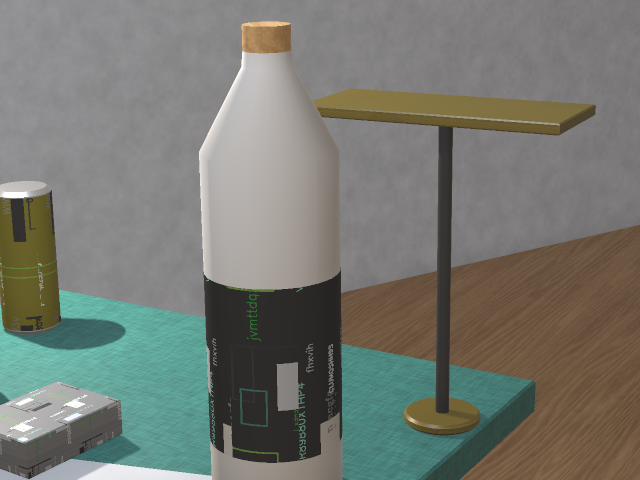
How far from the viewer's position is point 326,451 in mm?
827

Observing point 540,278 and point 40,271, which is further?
point 540,278

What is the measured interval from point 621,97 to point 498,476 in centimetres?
210.2

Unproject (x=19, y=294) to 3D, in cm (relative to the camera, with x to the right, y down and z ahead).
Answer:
(-27.2, 4.9, 116.0)

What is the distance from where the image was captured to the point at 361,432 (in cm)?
95.5

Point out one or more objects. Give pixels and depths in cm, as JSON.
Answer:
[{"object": "bottle", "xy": [272, 273], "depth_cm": 77.9}, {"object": "can", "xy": [28, 259], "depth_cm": 115.2}]

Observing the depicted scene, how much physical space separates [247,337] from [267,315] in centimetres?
2.0

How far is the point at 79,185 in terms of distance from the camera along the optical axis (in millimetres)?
3316

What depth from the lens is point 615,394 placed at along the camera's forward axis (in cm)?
309.1

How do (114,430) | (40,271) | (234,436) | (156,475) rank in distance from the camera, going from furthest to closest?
1. (40,271)
2. (114,430)
3. (156,475)
4. (234,436)

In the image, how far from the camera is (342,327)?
3584 mm

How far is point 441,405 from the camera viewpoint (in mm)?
966

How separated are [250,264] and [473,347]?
268.8 cm

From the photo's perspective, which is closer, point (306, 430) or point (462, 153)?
point (306, 430)

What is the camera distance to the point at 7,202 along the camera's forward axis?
3.733 feet

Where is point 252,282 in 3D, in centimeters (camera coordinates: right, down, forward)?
(-4.1, 2.6, 78.2)

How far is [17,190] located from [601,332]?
2.606m

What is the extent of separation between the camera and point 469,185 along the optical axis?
409.3 cm
